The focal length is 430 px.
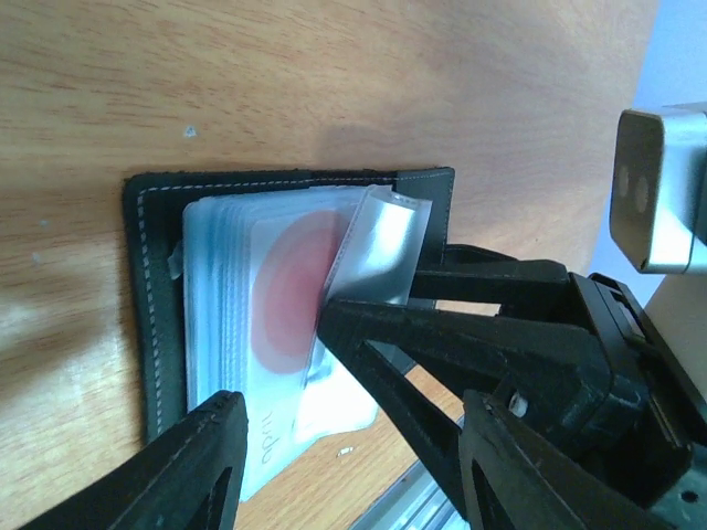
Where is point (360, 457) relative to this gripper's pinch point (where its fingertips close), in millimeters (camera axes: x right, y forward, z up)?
(5, 128, -68)

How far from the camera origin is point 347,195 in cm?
14.3

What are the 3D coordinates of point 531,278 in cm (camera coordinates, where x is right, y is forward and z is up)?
(6.4, 15.1, -0.6)

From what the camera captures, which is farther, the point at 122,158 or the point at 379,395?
the point at 379,395

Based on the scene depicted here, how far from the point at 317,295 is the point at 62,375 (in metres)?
0.070

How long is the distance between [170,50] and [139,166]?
0.090 feet

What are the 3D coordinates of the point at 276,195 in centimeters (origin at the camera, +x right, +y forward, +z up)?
(-2.1, 12.3, 1.9)

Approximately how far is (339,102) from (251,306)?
2.94 inches

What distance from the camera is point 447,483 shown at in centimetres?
12.9

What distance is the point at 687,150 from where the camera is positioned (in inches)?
3.87

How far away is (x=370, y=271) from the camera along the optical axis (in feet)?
0.464

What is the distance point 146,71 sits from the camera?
9.5 cm

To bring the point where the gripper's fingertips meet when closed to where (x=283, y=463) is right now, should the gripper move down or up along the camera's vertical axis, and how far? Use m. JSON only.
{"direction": "down", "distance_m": 0.036}

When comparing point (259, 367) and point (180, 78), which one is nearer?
point (180, 78)

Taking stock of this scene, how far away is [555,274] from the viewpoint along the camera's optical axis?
153 millimetres

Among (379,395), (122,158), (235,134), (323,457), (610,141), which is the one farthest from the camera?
(610,141)

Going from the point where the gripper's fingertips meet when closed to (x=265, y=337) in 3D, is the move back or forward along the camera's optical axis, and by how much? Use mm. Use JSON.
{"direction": "forward", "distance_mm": 28}

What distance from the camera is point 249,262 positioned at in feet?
0.365

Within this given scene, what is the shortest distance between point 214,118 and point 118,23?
0.094 ft

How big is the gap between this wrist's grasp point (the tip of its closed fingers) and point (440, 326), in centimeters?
4.0

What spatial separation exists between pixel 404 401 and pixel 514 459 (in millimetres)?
68

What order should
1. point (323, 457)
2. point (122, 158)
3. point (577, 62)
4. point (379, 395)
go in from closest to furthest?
point (122, 158), point (379, 395), point (323, 457), point (577, 62)

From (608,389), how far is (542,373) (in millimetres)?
15

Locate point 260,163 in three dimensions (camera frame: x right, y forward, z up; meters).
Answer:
(-0.026, 0.126, 0.028)

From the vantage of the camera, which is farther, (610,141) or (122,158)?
(610,141)

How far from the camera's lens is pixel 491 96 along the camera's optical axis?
232 millimetres

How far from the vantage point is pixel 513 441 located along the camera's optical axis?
2.78 inches
